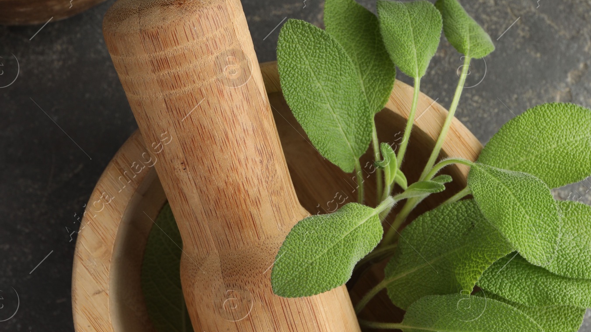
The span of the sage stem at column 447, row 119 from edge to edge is 2 millimetres.
